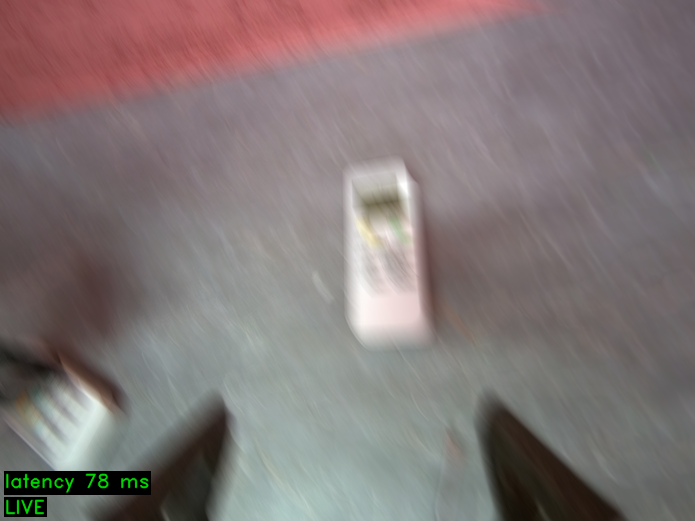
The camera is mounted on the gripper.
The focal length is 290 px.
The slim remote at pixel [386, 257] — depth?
About 22.5 cm
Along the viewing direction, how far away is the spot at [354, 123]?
About 30.1 cm
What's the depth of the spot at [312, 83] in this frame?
About 33.7 cm
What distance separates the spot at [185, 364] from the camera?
About 26.0 cm
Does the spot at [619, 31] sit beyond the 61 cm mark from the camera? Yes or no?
No
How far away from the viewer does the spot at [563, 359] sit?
About 19.0 cm
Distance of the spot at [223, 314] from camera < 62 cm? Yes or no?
Yes
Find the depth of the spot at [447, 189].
About 24.9 cm
